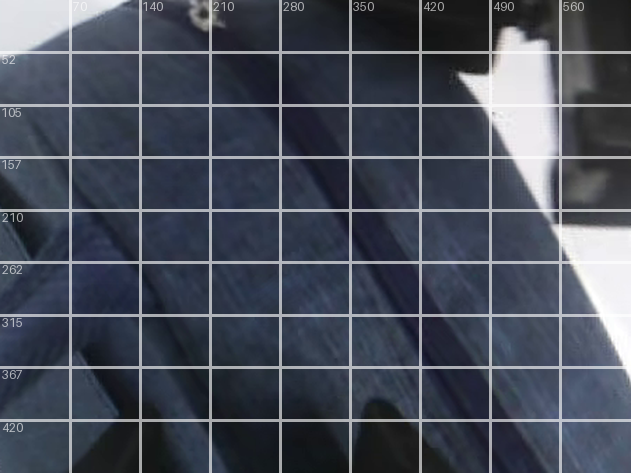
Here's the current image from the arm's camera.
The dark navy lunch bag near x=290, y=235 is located 4 cm from the end effector's fingertips.
